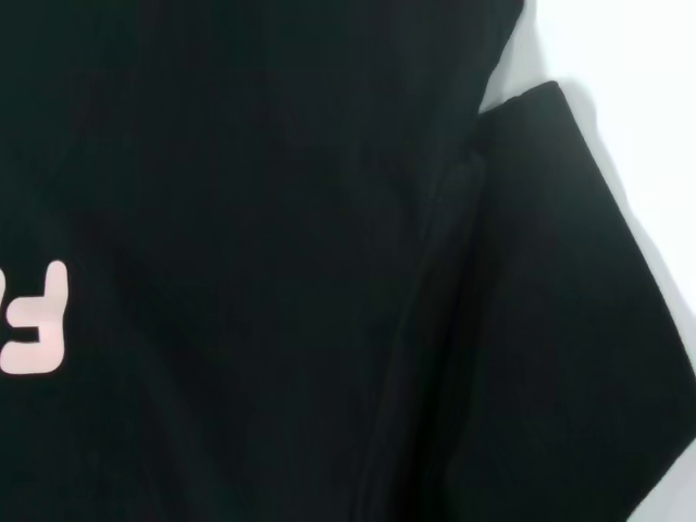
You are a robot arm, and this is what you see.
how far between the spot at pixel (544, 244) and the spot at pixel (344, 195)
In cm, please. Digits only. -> 7.4
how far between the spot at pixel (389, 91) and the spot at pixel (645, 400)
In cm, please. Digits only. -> 13.6
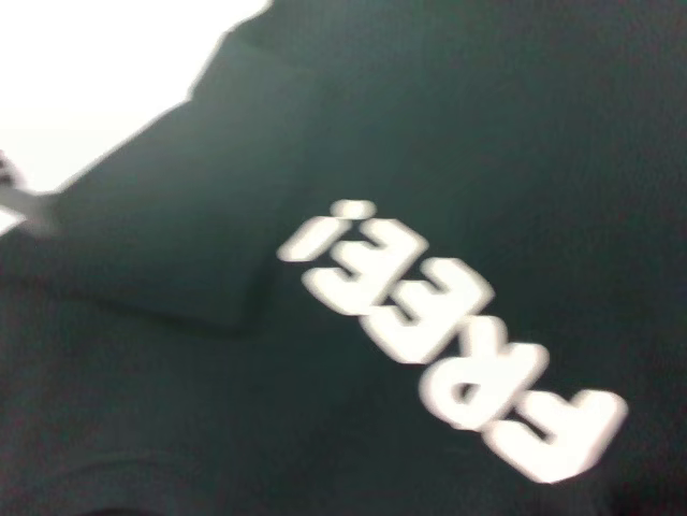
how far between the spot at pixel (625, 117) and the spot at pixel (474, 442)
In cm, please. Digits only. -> 18.7
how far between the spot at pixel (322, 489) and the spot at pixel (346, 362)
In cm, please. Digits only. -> 6.0
